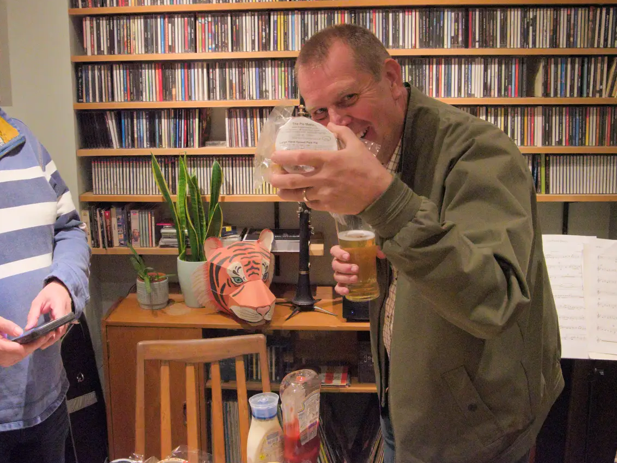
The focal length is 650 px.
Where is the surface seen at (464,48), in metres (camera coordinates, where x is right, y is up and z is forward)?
(0.70, 0.83, 3.00)

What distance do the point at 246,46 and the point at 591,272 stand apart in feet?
5.80

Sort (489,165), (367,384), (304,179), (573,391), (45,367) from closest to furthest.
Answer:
(304,179)
(489,165)
(45,367)
(573,391)
(367,384)

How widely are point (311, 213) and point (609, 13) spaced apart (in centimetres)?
161

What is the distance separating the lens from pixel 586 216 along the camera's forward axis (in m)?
3.36

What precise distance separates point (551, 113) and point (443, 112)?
6.40ft

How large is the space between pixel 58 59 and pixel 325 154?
2.43 meters

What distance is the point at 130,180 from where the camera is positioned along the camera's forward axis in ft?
10.3

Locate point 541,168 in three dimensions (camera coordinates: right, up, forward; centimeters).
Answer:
(109, 30, 315)

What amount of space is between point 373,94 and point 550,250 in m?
1.52

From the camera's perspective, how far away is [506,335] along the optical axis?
135 cm

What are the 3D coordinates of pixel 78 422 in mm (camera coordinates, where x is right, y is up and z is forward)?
(-1016, -846, 2824)

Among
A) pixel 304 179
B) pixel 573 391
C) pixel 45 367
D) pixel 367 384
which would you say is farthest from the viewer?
pixel 367 384

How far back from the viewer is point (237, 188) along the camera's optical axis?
3138 mm

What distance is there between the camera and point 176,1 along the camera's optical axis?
2.97 m

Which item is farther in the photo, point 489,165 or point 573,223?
point 573,223

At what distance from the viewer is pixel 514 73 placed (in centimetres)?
306

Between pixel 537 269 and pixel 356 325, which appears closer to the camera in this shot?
pixel 537 269

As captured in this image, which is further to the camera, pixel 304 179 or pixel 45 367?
pixel 45 367

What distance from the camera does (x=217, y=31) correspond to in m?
3.02

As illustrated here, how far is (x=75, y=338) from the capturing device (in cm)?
279

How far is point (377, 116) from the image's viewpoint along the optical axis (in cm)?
138

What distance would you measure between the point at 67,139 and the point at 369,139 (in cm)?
209
